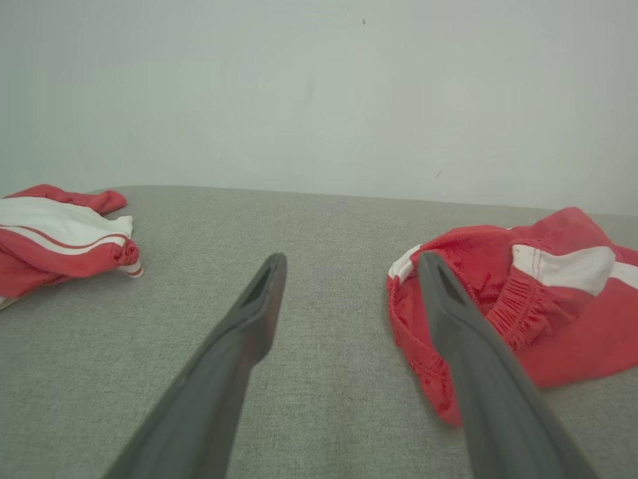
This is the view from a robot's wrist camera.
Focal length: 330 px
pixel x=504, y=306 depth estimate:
0.19 meters
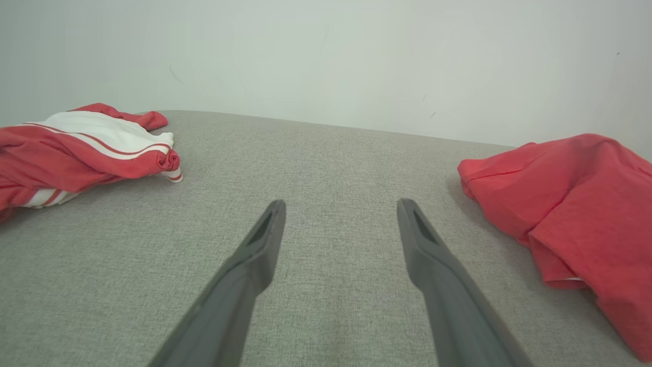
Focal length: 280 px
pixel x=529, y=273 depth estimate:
0.23 meters
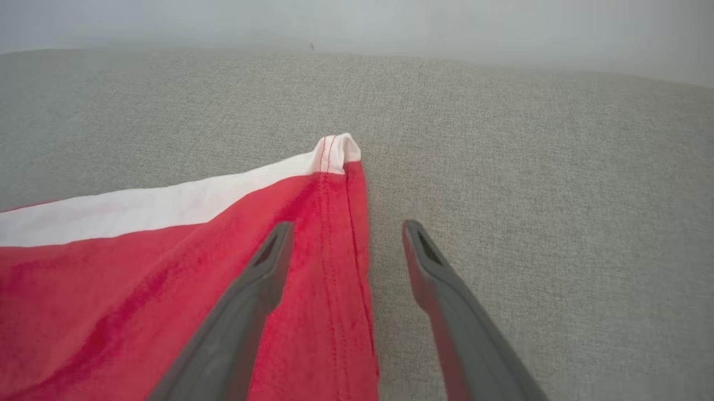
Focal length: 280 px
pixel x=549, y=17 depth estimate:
0.32 meters
